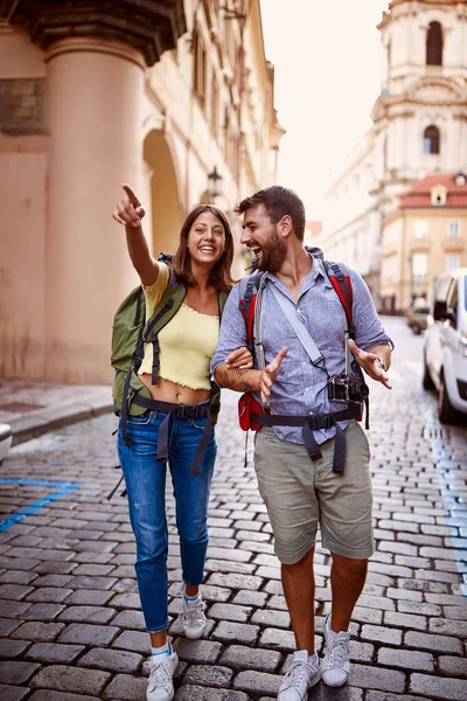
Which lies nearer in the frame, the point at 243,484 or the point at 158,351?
the point at 158,351

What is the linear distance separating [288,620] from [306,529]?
2.74ft

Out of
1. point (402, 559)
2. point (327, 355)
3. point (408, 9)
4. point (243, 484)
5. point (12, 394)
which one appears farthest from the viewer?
point (408, 9)

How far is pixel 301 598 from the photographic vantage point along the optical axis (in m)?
2.83

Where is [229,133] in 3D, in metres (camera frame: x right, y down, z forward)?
(-0.15, -7.99, 25.98)

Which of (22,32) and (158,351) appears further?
(22,32)

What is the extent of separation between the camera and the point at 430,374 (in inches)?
491

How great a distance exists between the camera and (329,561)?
4242mm

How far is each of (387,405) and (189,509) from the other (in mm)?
8282

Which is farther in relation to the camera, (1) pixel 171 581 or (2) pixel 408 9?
(2) pixel 408 9

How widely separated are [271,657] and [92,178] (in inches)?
385

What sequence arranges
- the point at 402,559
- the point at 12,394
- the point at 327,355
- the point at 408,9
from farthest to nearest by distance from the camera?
the point at 408,9
the point at 12,394
the point at 402,559
the point at 327,355

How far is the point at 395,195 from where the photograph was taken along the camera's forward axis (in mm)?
72312

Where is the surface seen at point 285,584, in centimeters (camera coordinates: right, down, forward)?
(21, 95, 287)

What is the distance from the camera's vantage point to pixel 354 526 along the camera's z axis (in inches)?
110

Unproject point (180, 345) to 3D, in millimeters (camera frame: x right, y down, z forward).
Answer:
(-229, -23, 3033)

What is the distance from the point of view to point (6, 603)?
359 cm

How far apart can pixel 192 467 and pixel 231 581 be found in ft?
3.87

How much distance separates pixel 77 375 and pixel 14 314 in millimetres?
1574

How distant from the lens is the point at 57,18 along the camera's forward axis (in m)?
11.1

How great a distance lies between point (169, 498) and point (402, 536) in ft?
5.94

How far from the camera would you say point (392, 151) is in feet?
234

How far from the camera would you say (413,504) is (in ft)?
18.0
